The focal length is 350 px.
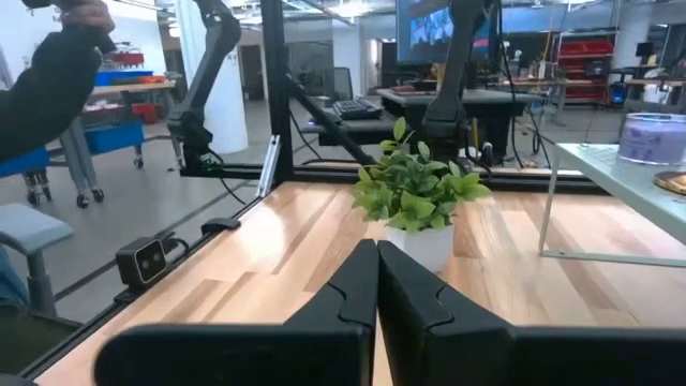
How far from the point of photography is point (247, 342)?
3.5 centimetres

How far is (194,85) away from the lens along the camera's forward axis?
82.2 centimetres

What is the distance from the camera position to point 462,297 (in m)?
0.068

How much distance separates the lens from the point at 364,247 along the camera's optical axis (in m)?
0.099

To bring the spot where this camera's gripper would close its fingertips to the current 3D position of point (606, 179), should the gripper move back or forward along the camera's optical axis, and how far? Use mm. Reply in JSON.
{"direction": "forward", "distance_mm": 193}

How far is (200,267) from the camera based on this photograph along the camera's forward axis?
468 mm

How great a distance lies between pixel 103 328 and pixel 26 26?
379.3 centimetres

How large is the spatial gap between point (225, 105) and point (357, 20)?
66.78 inches

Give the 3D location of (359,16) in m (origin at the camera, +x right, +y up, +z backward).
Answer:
(0.183, 1.932, -3.759)

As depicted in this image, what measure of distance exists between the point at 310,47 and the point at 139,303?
154.88 inches

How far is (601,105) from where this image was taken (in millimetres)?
4319

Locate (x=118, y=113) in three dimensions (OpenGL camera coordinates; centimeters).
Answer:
(-210.9, 77.4, -325.8)

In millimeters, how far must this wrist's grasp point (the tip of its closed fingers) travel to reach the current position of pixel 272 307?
309

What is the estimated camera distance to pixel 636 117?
0.344 meters

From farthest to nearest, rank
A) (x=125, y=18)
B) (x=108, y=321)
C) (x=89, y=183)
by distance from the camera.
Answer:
(x=125, y=18)
(x=89, y=183)
(x=108, y=321)

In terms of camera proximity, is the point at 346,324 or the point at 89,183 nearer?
the point at 346,324

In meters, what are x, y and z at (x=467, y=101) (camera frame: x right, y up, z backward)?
(0.403, 0.303, -1.122)

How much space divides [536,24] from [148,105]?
4836 millimetres

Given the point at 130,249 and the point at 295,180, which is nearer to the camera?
the point at 130,249

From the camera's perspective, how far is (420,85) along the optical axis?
1.527 m

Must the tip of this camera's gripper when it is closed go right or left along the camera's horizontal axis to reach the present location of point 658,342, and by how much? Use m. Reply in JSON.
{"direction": "right", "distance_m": 0.021}

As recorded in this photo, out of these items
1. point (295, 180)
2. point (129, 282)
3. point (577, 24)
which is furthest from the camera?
point (577, 24)

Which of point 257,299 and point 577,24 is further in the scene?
point 577,24

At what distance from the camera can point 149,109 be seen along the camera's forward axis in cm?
434.4

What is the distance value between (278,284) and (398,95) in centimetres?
99.4

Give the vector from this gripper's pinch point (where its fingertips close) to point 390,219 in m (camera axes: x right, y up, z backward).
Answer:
(0.039, -0.006, -0.253)

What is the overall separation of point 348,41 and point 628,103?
11.629 feet
